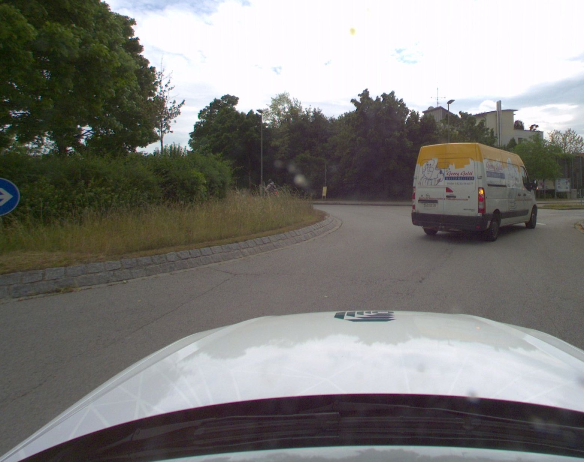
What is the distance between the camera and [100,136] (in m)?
18.4

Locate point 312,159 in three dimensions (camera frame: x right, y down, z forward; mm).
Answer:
(2108, -6619, 33935)

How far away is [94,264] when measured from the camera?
19.8 ft

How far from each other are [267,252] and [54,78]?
558 centimetres

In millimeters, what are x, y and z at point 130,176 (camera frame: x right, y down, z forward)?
(-4105, -1453, 10336)

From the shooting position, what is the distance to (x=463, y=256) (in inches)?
271

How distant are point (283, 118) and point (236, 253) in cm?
3187

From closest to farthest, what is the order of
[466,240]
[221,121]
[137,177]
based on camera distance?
[466,240]
[137,177]
[221,121]

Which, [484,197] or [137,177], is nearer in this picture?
[484,197]

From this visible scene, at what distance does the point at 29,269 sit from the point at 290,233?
4.72 metres

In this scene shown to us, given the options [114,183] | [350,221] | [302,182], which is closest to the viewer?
[114,183]

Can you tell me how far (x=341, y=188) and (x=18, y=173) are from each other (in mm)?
25479

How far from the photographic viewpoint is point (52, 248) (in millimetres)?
7082

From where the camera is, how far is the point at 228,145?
34489mm

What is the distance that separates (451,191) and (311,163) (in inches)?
1033

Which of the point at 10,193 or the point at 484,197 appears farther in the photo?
the point at 484,197

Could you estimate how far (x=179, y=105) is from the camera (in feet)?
48.9

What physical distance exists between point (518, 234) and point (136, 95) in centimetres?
1217

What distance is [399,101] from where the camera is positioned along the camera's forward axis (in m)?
27.6

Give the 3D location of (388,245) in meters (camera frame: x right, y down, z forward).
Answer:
(2.27, 0.33, 8.32)

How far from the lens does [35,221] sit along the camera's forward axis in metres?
8.78

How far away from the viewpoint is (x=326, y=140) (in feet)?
119

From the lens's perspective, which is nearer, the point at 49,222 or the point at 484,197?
the point at 484,197
